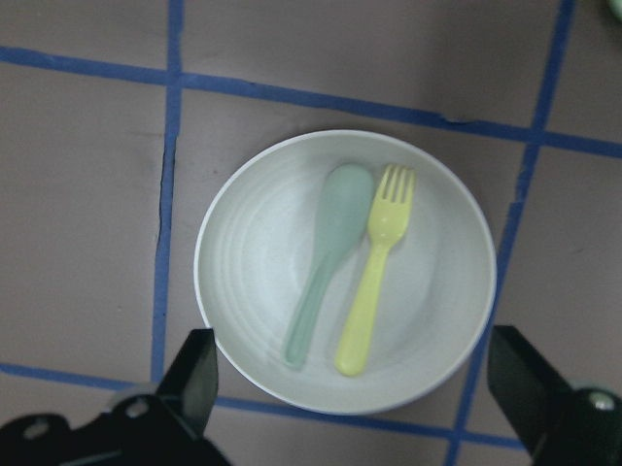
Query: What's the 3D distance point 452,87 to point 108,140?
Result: 231 millimeters
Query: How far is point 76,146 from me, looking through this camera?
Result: 308 millimeters
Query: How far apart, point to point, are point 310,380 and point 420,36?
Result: 258 millimeters
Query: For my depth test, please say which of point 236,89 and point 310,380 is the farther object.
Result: Point 310,380
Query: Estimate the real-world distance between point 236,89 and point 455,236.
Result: 181 millimeters
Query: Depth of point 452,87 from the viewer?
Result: 296 millimeters
